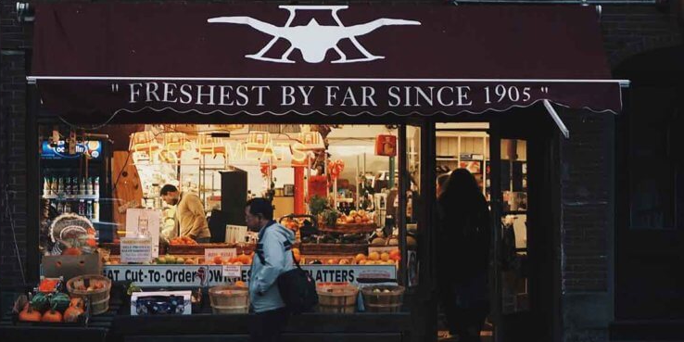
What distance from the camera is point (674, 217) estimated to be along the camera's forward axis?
10.6 m

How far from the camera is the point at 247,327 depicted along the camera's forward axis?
9.23 meters

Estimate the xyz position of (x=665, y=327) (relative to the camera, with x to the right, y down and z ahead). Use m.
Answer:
(3.23, 1.56, 10.41)

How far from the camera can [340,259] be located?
10212mm

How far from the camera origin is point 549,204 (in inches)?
401

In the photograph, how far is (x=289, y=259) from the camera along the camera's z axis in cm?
845

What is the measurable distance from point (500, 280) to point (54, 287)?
14.5 ft

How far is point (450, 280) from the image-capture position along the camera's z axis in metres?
11.4

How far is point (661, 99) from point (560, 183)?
159 centimetres

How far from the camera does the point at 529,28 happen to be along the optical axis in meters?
9.63

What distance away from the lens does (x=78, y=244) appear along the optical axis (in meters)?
10.0

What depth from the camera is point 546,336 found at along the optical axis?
409 inches

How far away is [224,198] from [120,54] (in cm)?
198

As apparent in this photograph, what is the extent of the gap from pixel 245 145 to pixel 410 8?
7.06ft

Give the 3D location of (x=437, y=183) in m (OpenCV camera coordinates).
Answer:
(1.08, 0.14, 11.85)

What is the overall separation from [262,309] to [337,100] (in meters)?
1.86

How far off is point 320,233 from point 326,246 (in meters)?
0.16

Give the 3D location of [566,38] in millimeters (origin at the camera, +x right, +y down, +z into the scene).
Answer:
(2072, -1222, 9602)
